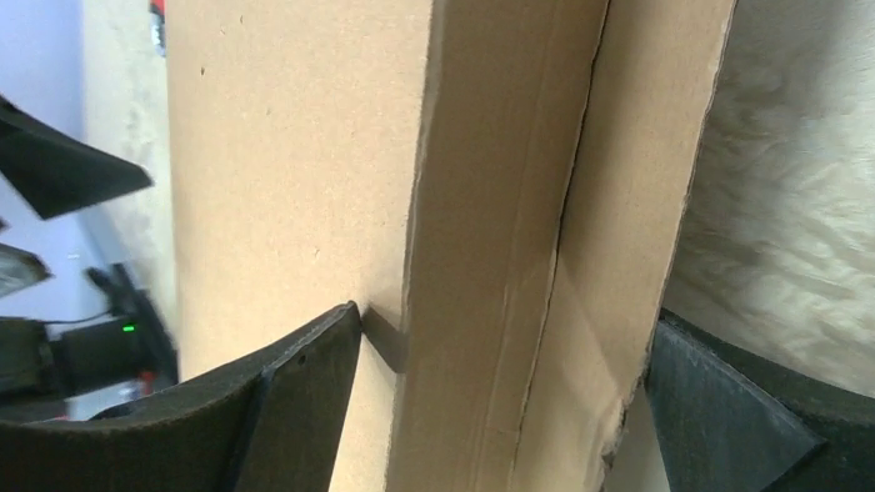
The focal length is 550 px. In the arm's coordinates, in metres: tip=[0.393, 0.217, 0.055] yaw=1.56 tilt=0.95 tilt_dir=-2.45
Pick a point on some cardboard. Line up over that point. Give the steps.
Cardboard: pixel (386, 34)
Where the gripper would land: (498, 303)
Offset right in the image ≈ -0.009 m
Offset up in the image ≈ 0.069 m
Image right, in the arm's axes = (cos(yaw), sin(yaw)) = (cos(1.56), sin(1.56)) = (0.011, 1.000)
Image up, in the arm's axes = (-sin(yaw), cos(yaw)) = (-1.000, 0.011)
Move = offset right × image right + offset up × image up = -0.009 × (0.011, 1.000) + 0.069 × (-1.000, 0.011) = (-0.069, -0.008) m
New position = tip + move = (0.393, 0.217) + (-0.069, -0.008) = (0.324, 0.209) m
Length of the move = √((-0.069)² + (-0.008)²) = 0.069 m
Already lined up (within 0.02 m)? 0.069 ≥ 0.02, so no
